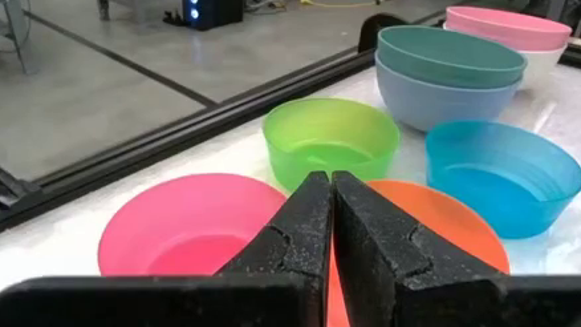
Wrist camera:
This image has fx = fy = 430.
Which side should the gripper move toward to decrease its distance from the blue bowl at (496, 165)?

right

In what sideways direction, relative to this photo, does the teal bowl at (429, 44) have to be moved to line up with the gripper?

left

